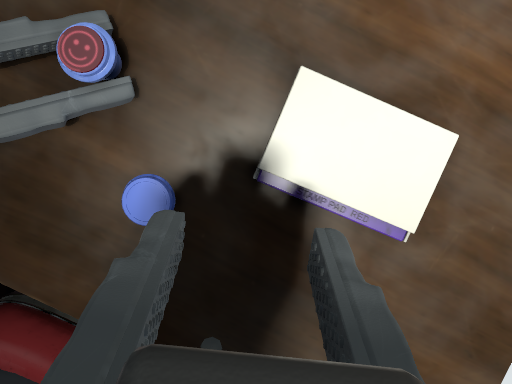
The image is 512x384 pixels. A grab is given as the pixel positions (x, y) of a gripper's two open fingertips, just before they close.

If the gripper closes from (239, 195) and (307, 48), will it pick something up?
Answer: No

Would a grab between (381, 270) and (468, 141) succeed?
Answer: No

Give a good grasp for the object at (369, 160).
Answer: [[320, 229], [385, 82]]

